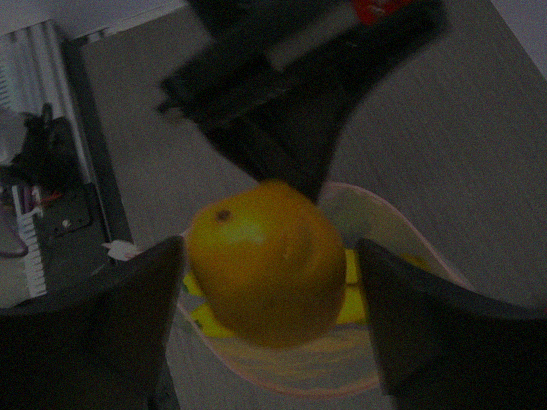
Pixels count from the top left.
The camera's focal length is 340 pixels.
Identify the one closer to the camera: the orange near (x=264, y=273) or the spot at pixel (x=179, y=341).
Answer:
the orange near (x=264, y=273)
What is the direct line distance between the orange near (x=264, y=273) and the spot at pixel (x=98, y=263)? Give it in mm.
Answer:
about 461 millimetres
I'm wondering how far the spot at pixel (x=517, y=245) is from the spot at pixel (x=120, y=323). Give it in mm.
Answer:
about 540 millimetres
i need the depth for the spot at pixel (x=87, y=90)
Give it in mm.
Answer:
about 580 millimetres
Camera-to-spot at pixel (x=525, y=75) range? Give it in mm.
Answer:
about 530 millimetres
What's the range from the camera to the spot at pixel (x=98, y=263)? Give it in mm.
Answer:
about 500 millimetres
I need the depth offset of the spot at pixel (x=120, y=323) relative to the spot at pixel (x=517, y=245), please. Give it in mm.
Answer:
about -377 millimetres
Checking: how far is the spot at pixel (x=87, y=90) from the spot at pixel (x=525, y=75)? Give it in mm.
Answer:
about 730 millimetres
